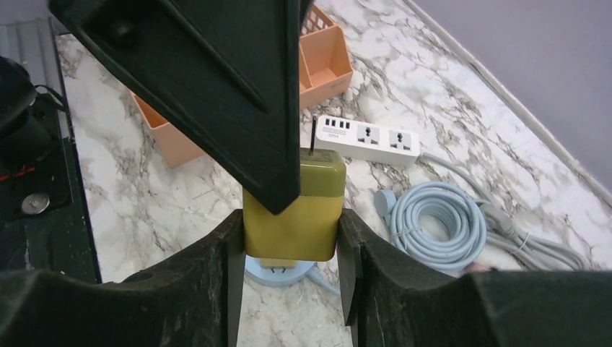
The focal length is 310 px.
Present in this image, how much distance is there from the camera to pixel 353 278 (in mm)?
96

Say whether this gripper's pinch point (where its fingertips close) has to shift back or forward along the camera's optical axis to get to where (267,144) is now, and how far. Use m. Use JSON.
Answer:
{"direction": "back", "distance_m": 0.045}

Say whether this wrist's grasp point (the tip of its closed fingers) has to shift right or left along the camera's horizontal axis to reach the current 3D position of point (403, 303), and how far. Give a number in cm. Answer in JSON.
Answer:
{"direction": "right", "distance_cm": 2.3}

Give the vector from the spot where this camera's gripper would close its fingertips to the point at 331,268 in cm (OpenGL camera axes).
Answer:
(3.6, -9.8, -24.3)

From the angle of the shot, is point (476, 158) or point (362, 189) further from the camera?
point (476, 158)

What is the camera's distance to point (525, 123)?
0.571 m

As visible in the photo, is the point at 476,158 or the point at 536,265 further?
the point at 476,158

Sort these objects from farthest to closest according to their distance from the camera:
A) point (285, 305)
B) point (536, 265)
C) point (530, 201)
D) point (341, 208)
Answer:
point (530, 201) > point (536, 265) > point (285, 305) > point (341, 208)

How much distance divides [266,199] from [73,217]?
15.47 inches

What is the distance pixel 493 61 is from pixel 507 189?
295mm

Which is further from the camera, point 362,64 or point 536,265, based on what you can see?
point 362,64

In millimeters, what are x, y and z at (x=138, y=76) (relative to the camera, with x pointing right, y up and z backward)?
(-49, 28, -89)

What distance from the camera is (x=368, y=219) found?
1.418 ft

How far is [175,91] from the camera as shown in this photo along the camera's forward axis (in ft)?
0.313

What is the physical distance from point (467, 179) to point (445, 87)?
204 mm

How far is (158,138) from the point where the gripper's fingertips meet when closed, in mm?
293

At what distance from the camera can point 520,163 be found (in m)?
0.517

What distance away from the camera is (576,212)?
0.481m

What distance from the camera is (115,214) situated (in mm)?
395

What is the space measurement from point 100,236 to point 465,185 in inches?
20.12

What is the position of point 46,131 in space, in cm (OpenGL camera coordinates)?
(-35.0, 5.9, -41.3)

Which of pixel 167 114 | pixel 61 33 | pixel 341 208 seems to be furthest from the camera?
pixel 61 33

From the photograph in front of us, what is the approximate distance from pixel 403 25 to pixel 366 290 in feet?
2.347

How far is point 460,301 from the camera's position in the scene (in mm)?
41

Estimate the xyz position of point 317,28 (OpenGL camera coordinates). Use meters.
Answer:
(0.017, 0.256, -0.544)

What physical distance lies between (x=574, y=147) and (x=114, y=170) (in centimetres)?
74.5

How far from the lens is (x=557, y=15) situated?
503 mm
